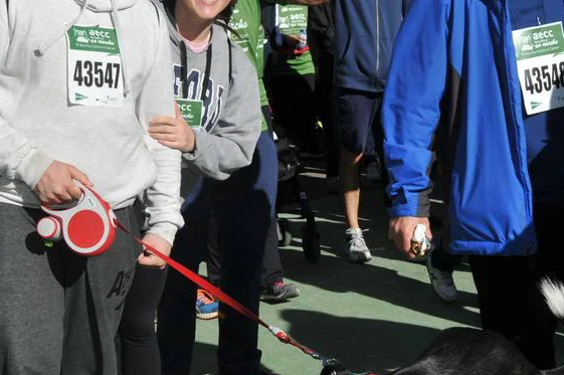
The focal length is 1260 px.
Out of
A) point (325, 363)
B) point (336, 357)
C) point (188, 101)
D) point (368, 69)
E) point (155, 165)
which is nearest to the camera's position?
point (325, 363)

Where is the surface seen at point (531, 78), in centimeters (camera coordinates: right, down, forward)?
(80, -35, 402)

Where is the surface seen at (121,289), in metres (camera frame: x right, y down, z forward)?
(-0.52, 0.33, 4.08)

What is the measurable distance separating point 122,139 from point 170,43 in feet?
1.59

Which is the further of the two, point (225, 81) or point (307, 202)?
point (307, 202)

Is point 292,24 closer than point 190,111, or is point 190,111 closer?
point 190,111

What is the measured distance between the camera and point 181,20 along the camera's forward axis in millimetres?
4993

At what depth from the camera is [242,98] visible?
16.9 ft

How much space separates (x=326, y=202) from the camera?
10.4 meters

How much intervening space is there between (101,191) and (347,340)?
2.86 m

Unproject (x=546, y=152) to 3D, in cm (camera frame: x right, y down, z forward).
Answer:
(86, -11, 410)

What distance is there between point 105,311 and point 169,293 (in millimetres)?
1294

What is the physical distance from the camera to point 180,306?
5.33m

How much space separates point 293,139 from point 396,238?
7.31m

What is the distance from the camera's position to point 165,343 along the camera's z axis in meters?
5.37

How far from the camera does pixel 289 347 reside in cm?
647

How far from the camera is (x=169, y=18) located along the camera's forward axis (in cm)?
505

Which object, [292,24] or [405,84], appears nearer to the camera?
[405,84]

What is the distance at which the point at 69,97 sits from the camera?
378 cm

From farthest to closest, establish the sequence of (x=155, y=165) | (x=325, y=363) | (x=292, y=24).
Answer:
1. (x=292, y=24)
2. (x=155, y=165)
3. (x=325, y=363)

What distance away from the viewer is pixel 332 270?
7994 millimetres

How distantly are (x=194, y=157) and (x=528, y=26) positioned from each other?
1.57m

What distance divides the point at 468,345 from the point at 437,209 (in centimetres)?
604
